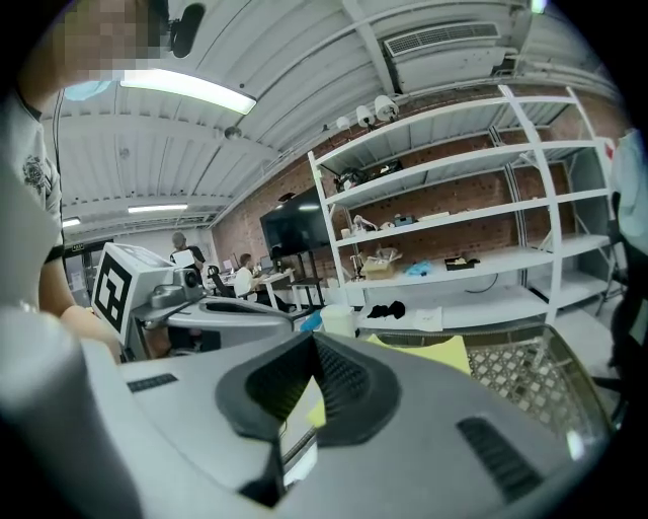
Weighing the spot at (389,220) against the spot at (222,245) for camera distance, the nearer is the spot at (389,220).
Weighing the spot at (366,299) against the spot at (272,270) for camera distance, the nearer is the spot at (366,299).
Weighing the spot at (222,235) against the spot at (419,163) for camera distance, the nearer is the spot at (419,163).
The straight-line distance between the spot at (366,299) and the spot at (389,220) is 104cm.
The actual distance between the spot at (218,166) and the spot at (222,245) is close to 251cm.
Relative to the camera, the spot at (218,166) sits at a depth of 218cm.
